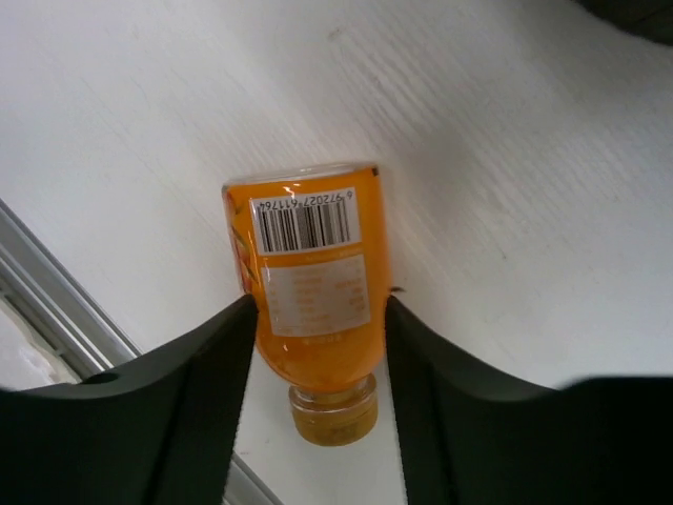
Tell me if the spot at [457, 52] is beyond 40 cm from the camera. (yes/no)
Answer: no
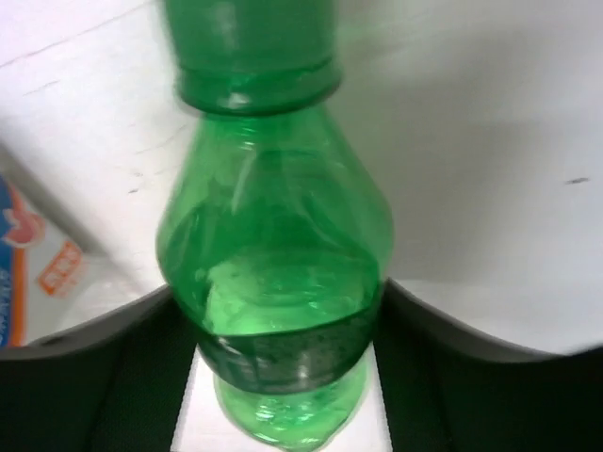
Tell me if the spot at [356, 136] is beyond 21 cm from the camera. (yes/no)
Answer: no
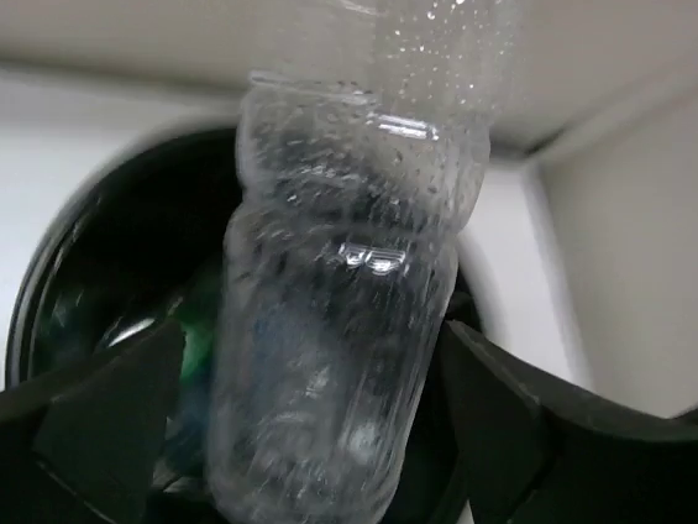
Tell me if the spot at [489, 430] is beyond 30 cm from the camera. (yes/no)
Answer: no
